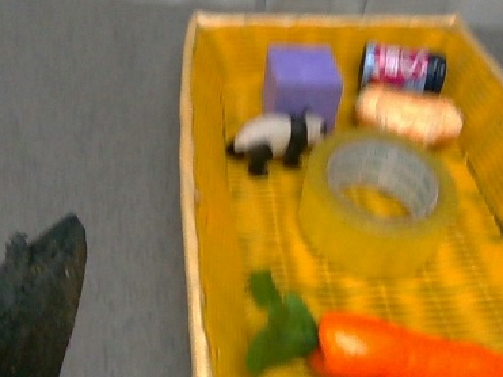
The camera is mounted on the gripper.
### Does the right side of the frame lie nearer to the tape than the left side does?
Yes

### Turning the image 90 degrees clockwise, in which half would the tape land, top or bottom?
Bottom

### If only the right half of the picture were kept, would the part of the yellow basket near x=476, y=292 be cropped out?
No

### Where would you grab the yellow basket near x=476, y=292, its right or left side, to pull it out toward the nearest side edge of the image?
Right

